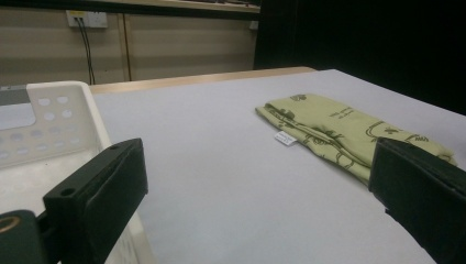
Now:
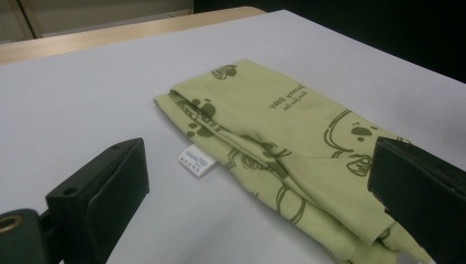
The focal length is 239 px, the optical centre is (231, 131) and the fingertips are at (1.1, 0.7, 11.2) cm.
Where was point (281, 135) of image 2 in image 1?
[338, 129]
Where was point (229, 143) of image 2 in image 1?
[305, 131]
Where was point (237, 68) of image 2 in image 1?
[306, 96]
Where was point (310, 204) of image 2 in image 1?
[357, 162]
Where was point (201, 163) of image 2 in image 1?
[289, 139]
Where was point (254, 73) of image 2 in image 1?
[318, 99]
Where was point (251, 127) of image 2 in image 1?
[318, 123]
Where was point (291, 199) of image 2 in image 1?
[345, 158]
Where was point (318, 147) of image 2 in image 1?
[361, 137]
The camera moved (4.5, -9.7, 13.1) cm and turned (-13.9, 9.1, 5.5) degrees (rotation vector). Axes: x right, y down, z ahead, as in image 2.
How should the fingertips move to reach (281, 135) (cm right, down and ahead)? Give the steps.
Same point in image 1: (338, 129)
Lens distortion: small
Corrected for the turn = (338, 129) rotated by (13.9, -9.1, -5.5) degrees = (295, 63)
Disparity in y = 63 − 135 = -72 px
Pixels from centre = 63 − 131 = -68 px
Depth = (focal length × move down − pixels from centre × move ahead) / disparity = (239 × (-9.7) − (-68) × 13.1) / (-72) = (-2318.3 − (-890.8)) / (-72) = -1427.5 / (-72) = 19.8 cm
Right of the camera = (x − centre x) × depth / focal length = (281 − 231) × 19.8 / 239 = 4.1 cm
Down from the camera = (y − centre y) × depth / focal length = (135 − 131) × 19.8 / 239 = 0.3 cm
From the fingertips = (right, down, depth) − fingertips = (4.1, 0.3, 19.8) − (1.1, 0.7, 11.2) = (3.0, -0.4, 8.6) cm
Would closing now pinch that exact spot? no
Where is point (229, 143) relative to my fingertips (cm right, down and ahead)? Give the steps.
Same point in image 1: (305, 131)
Lens distortion: small
Corrected for the turn = (305, 131) rotated by (13.9, -9.1, -5.5) degrees = (264, 68)
Disparity in y = 68 − 143 = -75 px
Pixels from centre = 68 − 131 = -63 px
Depth = (focal length × move down − pixels from centre × move ahead) / disparity = (239 × (-9.7) − (-63) × 13.1) / (-75) = (-2318.3 − (-825.3)) / (-75) = -1493 / (-75) = 19.9 cm
Right of the camera = (x − centre x) × depth / focal length = (229 − 231) × 19.9 / 239 = -0.2 cm
Down from the camera = (y − centre y) × depth / focal length = (143 − 131) × 19.9 / 239 = 1.0 cm
From the fingertips = (right, down, depth) − fingertips = (-0.2, 1.0, 19.9) − (1.1, 0.7, 11.2) = (-1.3, 0.3, 8.7) cm
Would closing now pinch that exact spot? no
